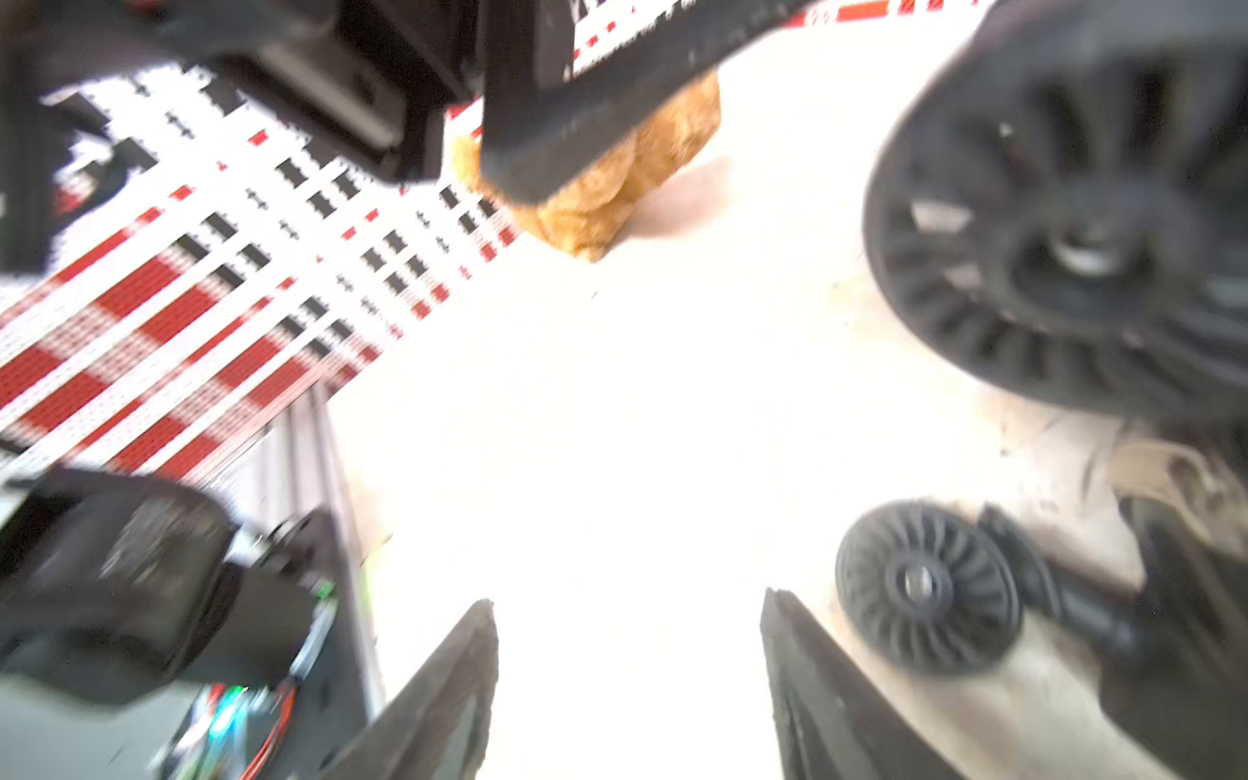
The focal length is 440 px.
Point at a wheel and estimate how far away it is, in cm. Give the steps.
Position in the image: (925, 583)
Edge pixels: (883, 654), (974, 526)
Span in the image = sqrt((974 - 883)**2 + (654 - 526)**2) = 157 px
Real span ~ 5.7 cm
Distance from the camera = focal length * real span / span in the image = 440 * 5.7 / 157 = 16.0 cm
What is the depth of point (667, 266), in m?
0.386
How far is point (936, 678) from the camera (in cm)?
16.0
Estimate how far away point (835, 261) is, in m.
0.309
